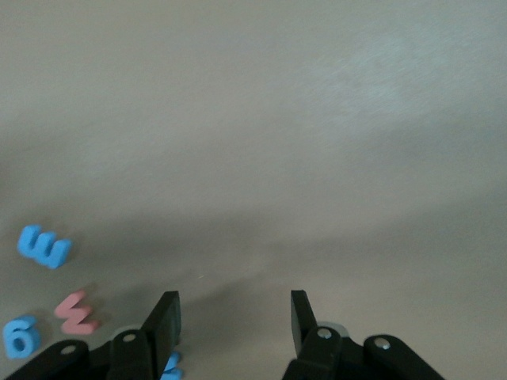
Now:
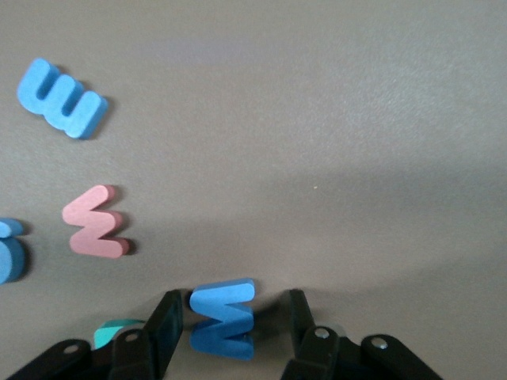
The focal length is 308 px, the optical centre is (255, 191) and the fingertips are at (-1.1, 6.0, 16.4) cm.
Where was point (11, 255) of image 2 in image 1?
[32, 337]
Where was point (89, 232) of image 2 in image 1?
[71, 321]
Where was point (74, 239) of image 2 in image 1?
[63, 326]
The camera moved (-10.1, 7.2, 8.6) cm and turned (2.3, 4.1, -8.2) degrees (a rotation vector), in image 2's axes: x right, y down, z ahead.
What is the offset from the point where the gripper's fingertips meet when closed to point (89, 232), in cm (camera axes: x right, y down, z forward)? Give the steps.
Match in image 1: (71, 321)
Lens distortion: small
Without the rotation = (71, 321) rotated by (-2.3, -4.1, 8.2) degrees = (17, 311)
Parallax in y = 311 - 232 = 79 px
Pixels from centre = 311 - 191 = 120 px
Depth = (focal length * move down - pixels from centre * move ahead) / parallax = (308 * 7.2 - 120 * 8.6) / 79 = (2217.6 - 1032) / 79 = 1185.6 / 79 = 15.0 cm
Right of the camera = (x - centre x) * depth / focal length = (89 - 255) * 15.0 / 308 = -8.1 cm
Down from the camera = (y - centre y) * depth / focal length = (232 - 191) * 15.0 / 308 = 2.0 cm
From the fingertips = (right, down, depth) - fingertips = (-8.1, 2.0, 15.0) - (-1.1, 6.0, 16.4) = (-7.0, -4.0, -1.4) cm
Is that point where the fingertips would close? no
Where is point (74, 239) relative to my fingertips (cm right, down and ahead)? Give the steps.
Match in image 1: (63, 326)
Lens distortion: small
Without the rotation = (63, 326) rotated by (-2.3, -4.1, 8.2) degrees = (7, 316)
Parallax in y = 316 - 239 = 77 px
Pixels from centre = 316 - 191 = 125 px
Depth = (focal length * move down - pixels from centre * move ahead) / parallax = (308 * 7.2 - 125 * 8.6) / 77 = (2217.6 - 1075) / 77 = 1142.6 / 77 = 14.8 cm
Right of the camera = (x - centre x) * depth / focal length = (74 - 255) * 14.8 / 308 = -8.7 cm
Down from the camera = (y - centre y) * depth / focal length = (239 - 191) * 14.8 / 308 = 2.3 cm
From the fingertips = (right, down, depth) - fingertips = (-8.7, 2.3, 14.8) - (-1.1, 6.0, 16.4) = (-7.6, -3.7, -1.6) cm
Is that point where the fingertips would close? no
